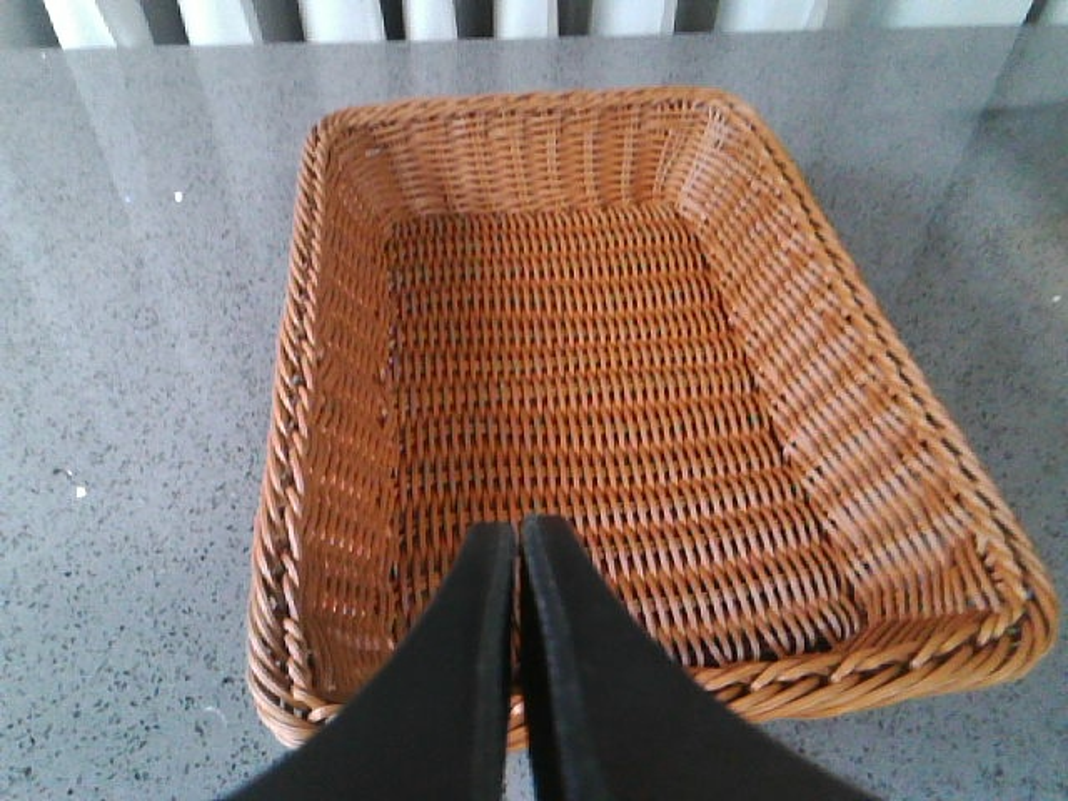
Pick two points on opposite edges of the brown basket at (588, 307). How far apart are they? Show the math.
Physical size ≈ 24.0 cm
Opposite edges: (271, 426), (928, 392)
Size in the image = √((928 − 271)² + (426 − 392)²) = 658 px
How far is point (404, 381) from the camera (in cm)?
37.6
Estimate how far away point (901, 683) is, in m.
0.229
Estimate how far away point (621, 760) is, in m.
0.061
